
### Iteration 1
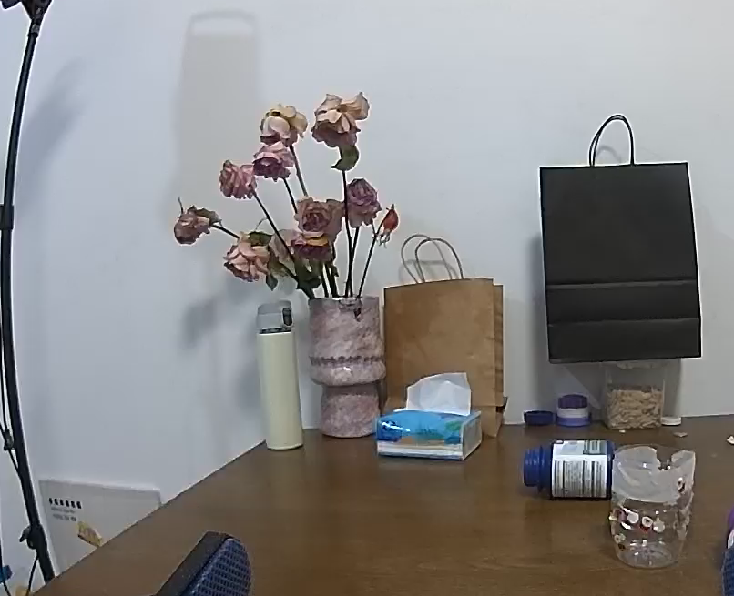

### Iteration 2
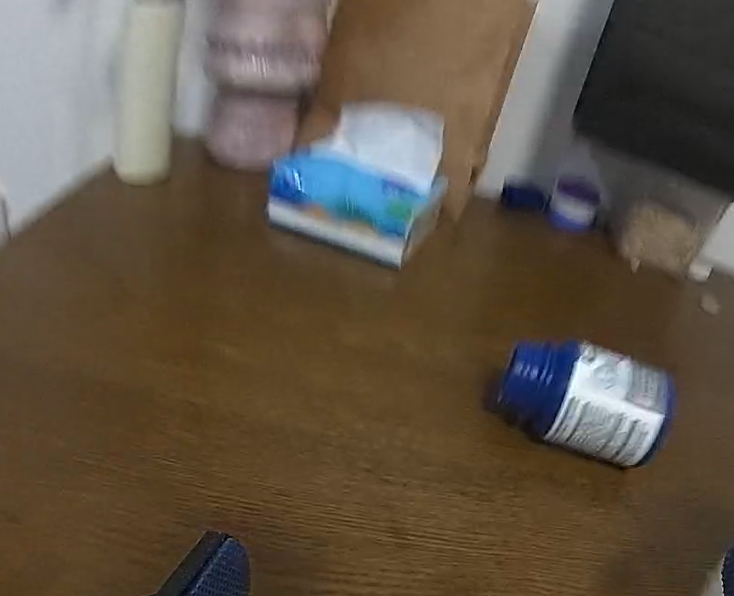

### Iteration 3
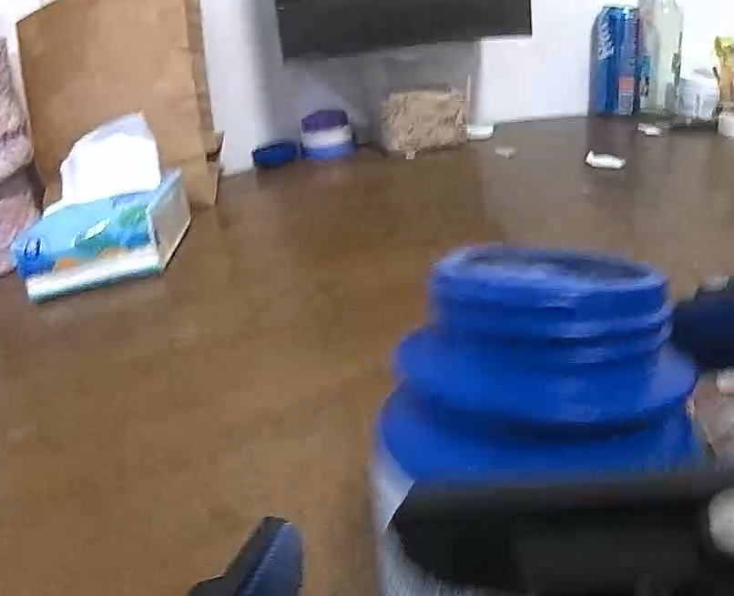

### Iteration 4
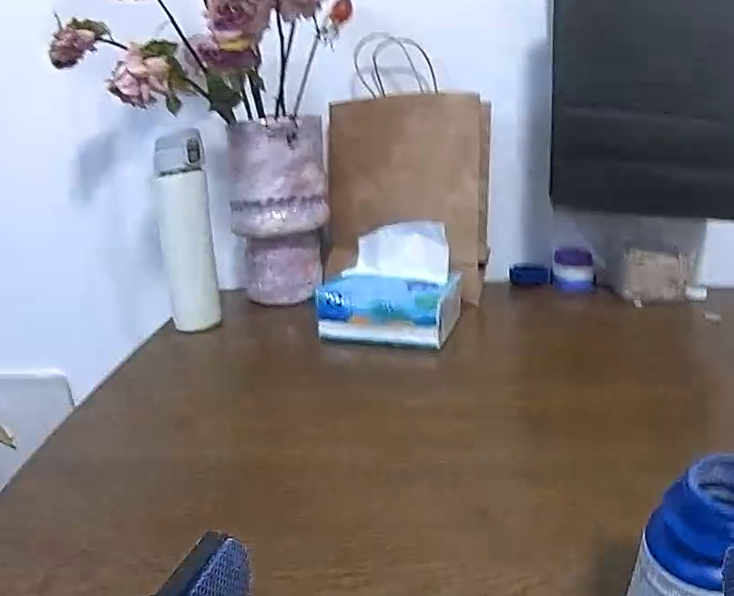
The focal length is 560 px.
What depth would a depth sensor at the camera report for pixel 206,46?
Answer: Approximately 559 mm
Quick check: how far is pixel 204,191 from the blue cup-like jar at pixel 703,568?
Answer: Approximately 624 mm
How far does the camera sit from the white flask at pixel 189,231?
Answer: Approximately 643 mm
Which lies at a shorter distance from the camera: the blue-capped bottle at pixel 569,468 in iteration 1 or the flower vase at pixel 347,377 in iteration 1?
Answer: The blue-capped bottle
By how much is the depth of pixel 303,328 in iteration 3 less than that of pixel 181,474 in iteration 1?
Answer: 842 mm
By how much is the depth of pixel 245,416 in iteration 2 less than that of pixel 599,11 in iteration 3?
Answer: 365 mm
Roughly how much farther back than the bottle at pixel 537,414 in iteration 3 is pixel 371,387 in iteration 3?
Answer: Approximately 194 mm
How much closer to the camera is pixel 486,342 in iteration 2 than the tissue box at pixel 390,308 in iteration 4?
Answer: 157 mm
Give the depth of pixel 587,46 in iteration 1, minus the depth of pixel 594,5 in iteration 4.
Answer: 405 mm
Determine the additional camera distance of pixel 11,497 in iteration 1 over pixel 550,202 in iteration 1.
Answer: Approximately 422 mm
